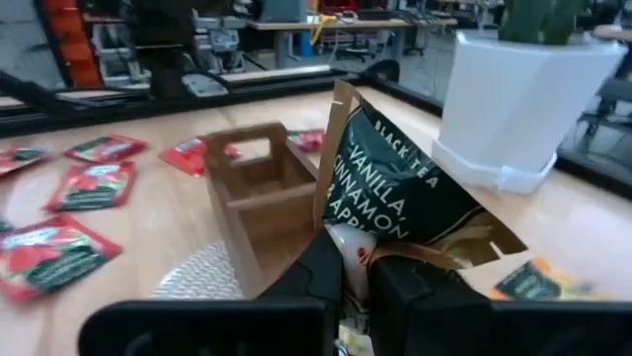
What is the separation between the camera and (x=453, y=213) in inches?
3.02

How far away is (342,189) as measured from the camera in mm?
90

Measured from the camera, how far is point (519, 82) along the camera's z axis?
0.905ft

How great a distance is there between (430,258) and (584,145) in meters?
2.79

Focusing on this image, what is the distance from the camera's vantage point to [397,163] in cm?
8.0

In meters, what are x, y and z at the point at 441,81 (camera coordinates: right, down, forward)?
(1.272, -1.006, 3.297)

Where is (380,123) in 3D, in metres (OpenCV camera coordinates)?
(0.017, -0.015, 0.087)

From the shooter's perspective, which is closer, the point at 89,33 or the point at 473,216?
the point at 473,216

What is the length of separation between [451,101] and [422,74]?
3.34m

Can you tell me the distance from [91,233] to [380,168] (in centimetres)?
26.8

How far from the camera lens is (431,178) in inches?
2.98

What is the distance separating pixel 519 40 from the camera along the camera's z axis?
296mm

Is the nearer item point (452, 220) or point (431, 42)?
point (452, 220)

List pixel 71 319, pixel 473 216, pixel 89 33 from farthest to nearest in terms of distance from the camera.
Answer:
1. pixel 89 33
2. pixel 71 319
3. pixel 473 216

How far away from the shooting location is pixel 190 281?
8.72 inches

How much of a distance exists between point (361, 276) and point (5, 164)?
42.3 centimetres

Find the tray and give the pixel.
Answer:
(251, 198)

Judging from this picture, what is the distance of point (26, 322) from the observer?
191mm

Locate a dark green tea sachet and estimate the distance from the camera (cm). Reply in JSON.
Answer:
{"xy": [396, 188], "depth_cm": 7.8}
